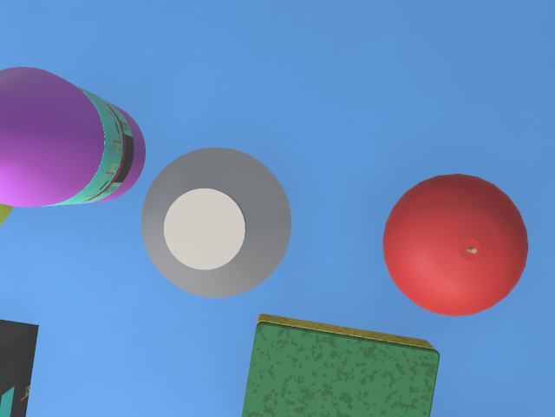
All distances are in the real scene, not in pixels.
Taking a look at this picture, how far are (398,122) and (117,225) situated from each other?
0.587 feet

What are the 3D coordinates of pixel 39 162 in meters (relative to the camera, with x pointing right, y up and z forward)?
(-0.093, 0.018, 0.320)

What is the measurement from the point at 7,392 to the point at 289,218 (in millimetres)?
201

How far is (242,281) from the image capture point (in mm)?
346

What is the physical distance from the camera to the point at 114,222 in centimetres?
48.8

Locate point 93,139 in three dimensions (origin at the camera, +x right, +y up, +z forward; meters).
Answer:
(-0.079, 0.030, 0.349)

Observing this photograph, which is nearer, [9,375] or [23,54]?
[9,375]

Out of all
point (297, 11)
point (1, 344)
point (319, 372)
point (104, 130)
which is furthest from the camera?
point (297, 11)

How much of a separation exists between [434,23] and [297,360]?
0.698ft

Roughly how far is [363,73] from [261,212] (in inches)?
7.15

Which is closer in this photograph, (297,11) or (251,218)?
(251,218)

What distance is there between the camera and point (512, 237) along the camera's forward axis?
16.59 inches

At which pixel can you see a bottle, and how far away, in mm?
[216, 222], 300 mm

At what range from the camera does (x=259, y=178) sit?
13.60 inches

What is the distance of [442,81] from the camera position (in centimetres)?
48.6

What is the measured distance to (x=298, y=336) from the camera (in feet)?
1.49

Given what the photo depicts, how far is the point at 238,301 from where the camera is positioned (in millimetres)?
489

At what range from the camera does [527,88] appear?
1.593 ft
